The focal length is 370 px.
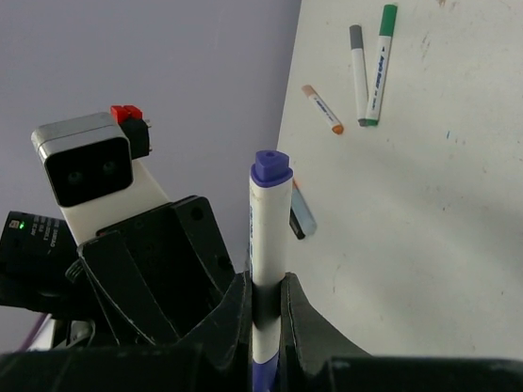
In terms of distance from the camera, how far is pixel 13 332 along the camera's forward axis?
685mm

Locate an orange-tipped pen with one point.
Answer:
(323,110)

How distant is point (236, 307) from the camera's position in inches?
4.22

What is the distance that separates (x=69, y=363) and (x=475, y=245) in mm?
312

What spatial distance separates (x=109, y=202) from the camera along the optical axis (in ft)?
0.708

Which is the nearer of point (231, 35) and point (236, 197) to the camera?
point (231, 35)

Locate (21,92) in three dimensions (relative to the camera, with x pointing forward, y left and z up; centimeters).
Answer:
(54.4, 34.9, 15.0)

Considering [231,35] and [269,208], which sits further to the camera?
[231,35]

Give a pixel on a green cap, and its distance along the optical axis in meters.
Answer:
[388,17], 0.377 meters

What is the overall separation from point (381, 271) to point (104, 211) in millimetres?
293

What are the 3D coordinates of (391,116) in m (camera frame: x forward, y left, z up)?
(0.382, -0.134, 0.082)

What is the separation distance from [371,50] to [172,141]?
368mm

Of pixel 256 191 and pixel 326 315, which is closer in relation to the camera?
pixel 256 191

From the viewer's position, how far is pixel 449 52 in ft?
1.028

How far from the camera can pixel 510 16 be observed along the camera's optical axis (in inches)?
10.34

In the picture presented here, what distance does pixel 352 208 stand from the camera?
1.462 ft

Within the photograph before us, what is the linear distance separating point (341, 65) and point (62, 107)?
419 mm

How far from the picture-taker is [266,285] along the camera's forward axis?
12.9cm

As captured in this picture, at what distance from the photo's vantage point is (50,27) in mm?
524

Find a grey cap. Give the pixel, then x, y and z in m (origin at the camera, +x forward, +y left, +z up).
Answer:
[356, 36], at (0.430, -0.110, 0.186)
